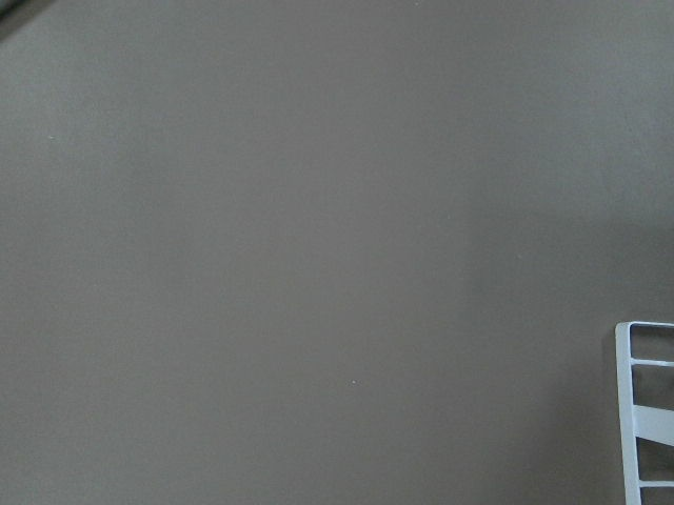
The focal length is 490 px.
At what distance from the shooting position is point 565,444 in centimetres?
32.5

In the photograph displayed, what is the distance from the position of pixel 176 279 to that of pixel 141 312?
0.102ft

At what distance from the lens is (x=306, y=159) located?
1.164 ft

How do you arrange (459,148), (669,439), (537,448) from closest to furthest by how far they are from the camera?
(669,439), (537,448), (459,148)

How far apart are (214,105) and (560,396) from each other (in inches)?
12.53

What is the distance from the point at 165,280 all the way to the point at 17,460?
0.14 meters

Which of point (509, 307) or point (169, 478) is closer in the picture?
point (169, 478)

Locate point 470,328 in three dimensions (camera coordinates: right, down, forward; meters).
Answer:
(0.091, 0.051, 0.337)

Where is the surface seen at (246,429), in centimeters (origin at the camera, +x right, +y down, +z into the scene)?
(-5.8, 11.2, 31.5)

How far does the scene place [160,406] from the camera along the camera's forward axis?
0.32m

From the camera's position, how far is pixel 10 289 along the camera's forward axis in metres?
0.32

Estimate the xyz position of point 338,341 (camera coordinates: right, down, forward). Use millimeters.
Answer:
(1, 58, 330)

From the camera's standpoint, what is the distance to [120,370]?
0.32 meters

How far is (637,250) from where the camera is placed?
356mm

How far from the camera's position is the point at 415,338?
334 mm

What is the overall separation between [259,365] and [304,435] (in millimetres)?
53

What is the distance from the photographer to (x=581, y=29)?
15.40 inches

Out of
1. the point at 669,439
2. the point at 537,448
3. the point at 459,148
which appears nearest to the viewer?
the point at 669,439

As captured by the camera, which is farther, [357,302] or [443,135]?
[443,135]

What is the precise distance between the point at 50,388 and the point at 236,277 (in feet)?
0.45

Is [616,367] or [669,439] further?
[616,367]

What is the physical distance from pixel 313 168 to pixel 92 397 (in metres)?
0.21

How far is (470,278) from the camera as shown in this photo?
0.34 m
